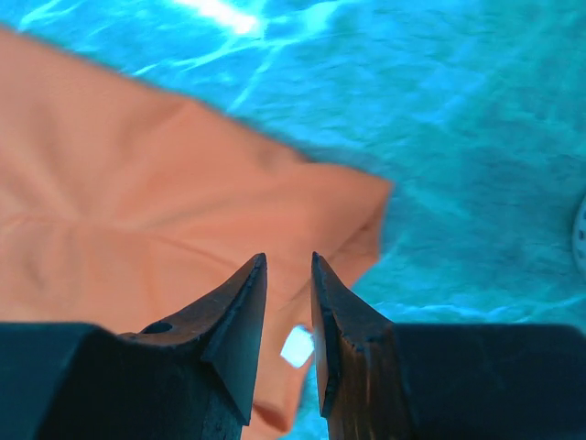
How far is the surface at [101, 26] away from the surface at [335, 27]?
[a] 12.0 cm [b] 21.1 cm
[a]
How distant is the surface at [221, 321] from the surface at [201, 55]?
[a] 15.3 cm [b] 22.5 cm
[a]
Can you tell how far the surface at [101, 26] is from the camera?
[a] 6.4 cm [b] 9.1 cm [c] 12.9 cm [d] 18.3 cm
[d]
